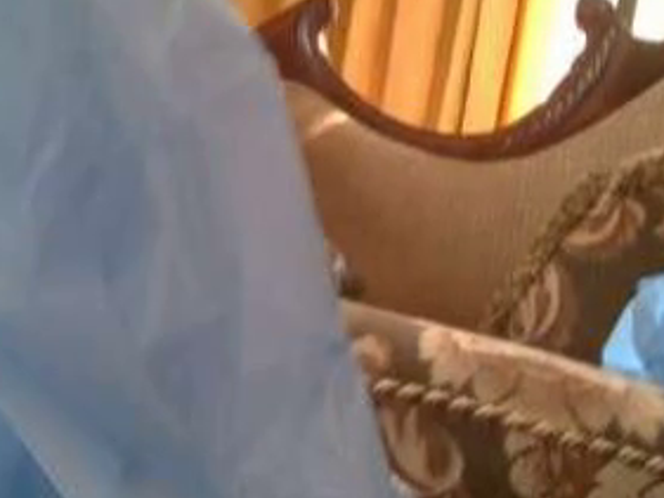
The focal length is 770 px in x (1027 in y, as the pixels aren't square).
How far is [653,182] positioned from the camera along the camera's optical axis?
1.38 m

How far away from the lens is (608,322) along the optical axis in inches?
50.91

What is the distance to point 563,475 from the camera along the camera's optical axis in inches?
28.54

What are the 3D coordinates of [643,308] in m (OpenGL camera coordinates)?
(0.421, -0.063, -1.128)

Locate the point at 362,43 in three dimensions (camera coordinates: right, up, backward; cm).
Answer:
(8.5, 48.6, -250.4)

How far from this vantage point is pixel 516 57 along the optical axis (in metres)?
2.36

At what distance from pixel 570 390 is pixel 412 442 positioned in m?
0.16

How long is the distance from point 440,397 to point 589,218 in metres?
0.71

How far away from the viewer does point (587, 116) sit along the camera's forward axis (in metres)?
1.73

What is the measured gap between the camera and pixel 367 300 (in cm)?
160.4

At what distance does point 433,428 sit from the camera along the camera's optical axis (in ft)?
2.45

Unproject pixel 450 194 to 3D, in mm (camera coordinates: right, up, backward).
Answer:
(240, 84, -1683)

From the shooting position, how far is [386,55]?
248.8 cm

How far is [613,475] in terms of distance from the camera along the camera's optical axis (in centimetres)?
72.1
